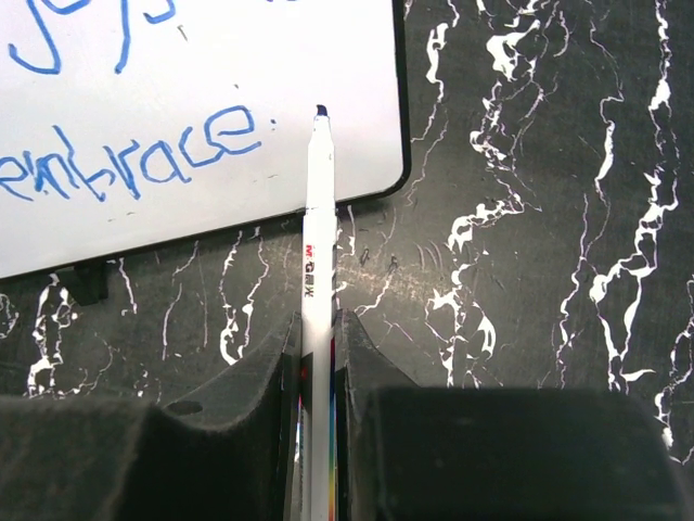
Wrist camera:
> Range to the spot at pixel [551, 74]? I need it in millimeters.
About 364 millimetres.
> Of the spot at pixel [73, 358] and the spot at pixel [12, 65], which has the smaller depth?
I'd say the spot at pixel [12, 65].
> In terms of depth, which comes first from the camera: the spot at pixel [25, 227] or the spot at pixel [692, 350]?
The spot at pixel [25, 227], it seems.
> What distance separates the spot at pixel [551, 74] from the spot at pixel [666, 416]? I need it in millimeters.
About 262 millimetres.
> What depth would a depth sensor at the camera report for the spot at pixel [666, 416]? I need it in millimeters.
322 millimetres.
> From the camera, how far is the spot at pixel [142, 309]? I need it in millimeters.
Its depth is about 329 millimetres.
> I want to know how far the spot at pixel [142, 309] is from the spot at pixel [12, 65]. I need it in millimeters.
Best guess: 168 millimetres.
